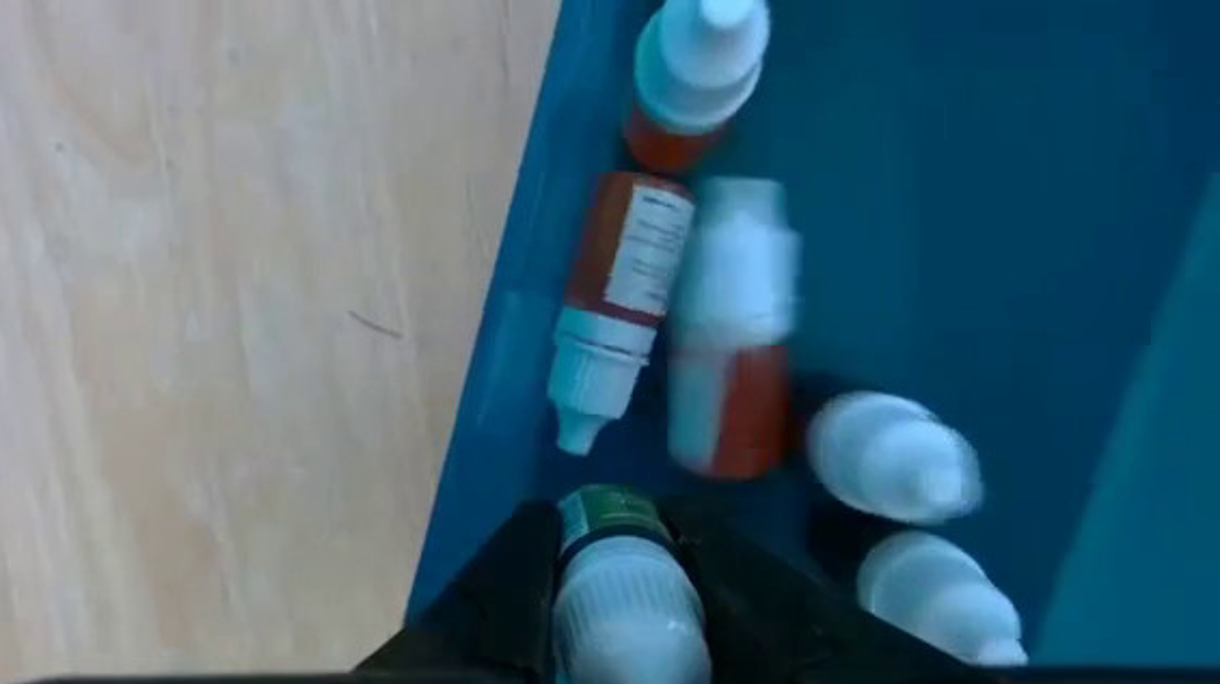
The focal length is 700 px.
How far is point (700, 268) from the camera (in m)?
0.116
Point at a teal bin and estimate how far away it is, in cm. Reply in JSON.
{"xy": [983, 132], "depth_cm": 12.4}
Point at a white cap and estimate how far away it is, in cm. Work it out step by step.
Pixel: (627, 607)
Endpoints: (560, 658), (703, 635)
Apparent size = √((703 − 560)² + (658 − 635)²) = 145 px
True size ≈ 1.5 cm
Depth = focal length × true size ÷ apparent size = 700 × 1.5 ÷ 145 = 7.2 cm
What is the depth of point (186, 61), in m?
0.131
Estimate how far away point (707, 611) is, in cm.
7.6
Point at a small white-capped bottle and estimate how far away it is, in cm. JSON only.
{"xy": [925, 590], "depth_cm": 10.8}
